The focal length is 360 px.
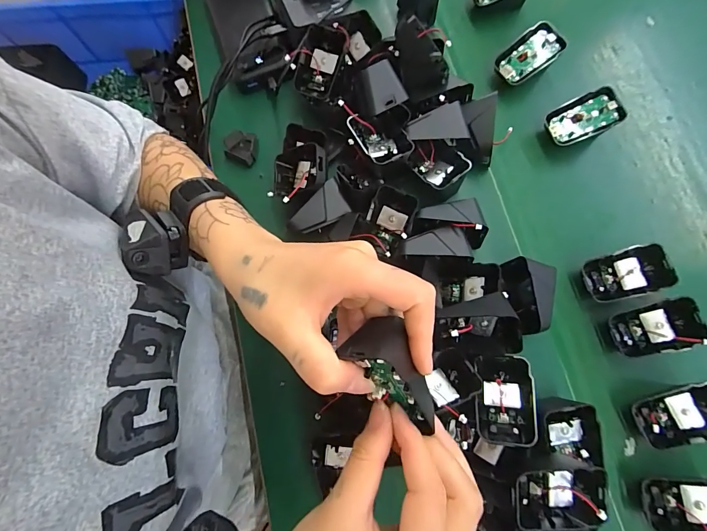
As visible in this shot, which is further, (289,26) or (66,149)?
(289,26)

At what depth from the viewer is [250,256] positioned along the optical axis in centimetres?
22.0

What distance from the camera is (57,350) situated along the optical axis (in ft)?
0.62

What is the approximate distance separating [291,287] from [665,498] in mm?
371

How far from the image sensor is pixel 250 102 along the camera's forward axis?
43.7 centimetres

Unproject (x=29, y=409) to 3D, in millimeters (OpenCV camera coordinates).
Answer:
(-155, 69, 173)

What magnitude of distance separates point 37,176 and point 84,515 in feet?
0.61

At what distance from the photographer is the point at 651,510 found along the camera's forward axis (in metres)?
0.31

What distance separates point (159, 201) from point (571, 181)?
1.364ft

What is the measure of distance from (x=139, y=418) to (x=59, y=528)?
0.06 meters

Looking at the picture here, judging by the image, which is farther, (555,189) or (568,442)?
(555,189)

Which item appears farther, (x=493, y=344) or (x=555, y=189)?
(x=555, y=189)

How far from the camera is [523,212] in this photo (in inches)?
15.73

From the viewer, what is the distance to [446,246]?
33.3 centimetres

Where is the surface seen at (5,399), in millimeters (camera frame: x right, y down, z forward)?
(-156, 60, 163)

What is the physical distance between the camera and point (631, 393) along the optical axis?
0.34 m

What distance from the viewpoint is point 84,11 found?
2.410 feet

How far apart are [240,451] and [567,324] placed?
0.36 meters

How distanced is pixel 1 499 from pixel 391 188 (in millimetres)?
324

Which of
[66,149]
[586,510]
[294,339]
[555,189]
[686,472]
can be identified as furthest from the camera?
[555,189]

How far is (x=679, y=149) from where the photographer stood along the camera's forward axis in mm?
403

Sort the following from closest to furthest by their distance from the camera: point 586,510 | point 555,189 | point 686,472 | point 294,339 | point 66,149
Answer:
point 294,339
point 66,149
point 586,510
point 686,472
point 555,189

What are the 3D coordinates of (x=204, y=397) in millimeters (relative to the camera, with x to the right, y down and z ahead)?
(-138, 122, 336)
